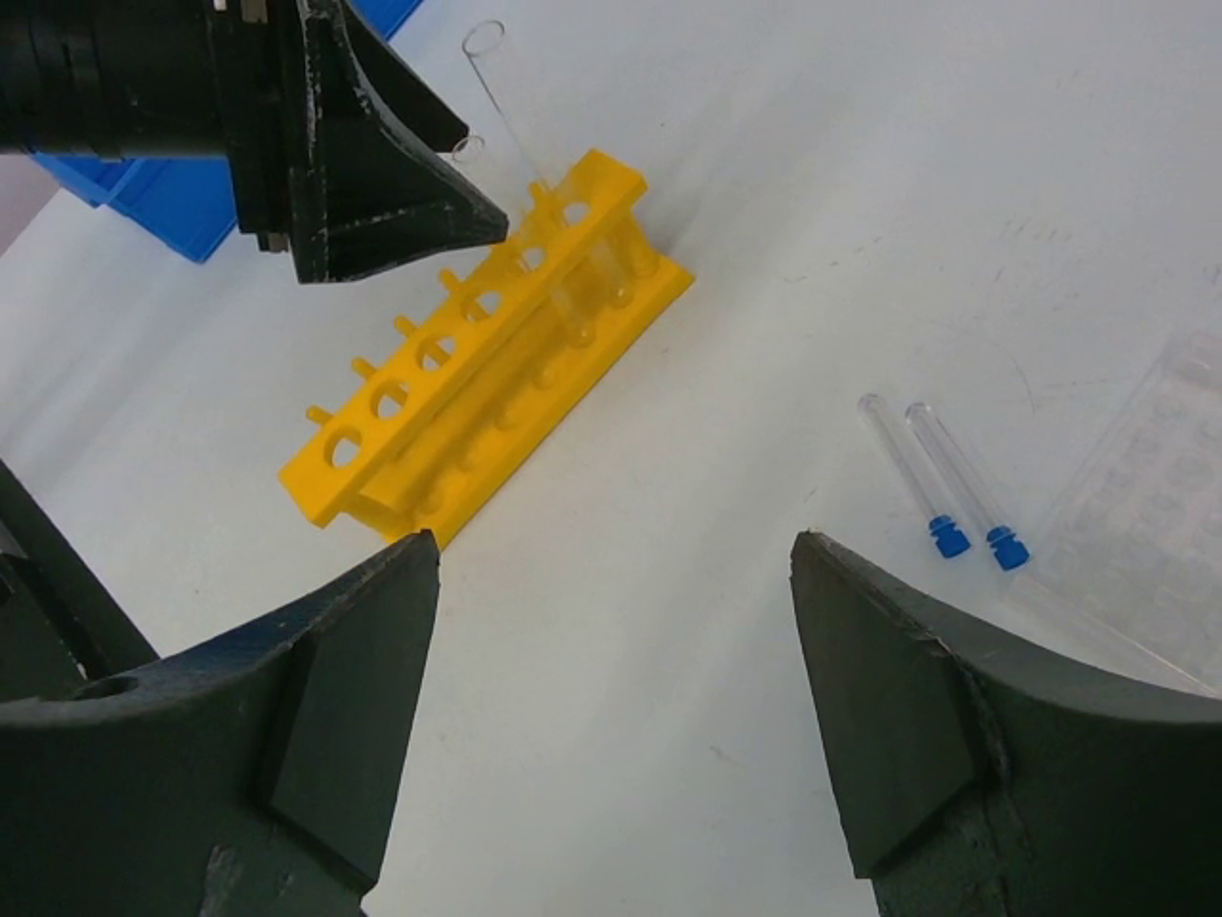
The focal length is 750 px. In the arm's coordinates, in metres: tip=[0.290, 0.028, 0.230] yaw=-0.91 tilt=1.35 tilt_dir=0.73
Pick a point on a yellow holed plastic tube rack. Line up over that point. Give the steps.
Yellow holed plastic tube rack: pixel (443, 421)
Where the gripper would land: (764, 700)
Error right in the image: about -0.152 m
Error up in the image: about 0.145 m
Image right, in the arm's axes = (cos(yaw), sin(yaw)) = (cos(-0.91), sin(-0.91)) = (0.614, -0.790)
Image up, in the arm's axes = (-sin(yaw), cos(yaw)) = (0.790, 0.614)
Move = error right * image right + error up * image up = -0.152 * (0.614, -0.790) + 0.145 * (0.790, 0.614) = (0.021, 0.209) m
Goal = tip + move = (0.290, 0.028) + (0.021, 0.209) = (0.311, 0.237) m
Distance to move = sqrt(0.021^2 + 0.209^2) = 0.210 m
Lined up before the move (within 0.02 m)? 0.210 >= 0.02, so no
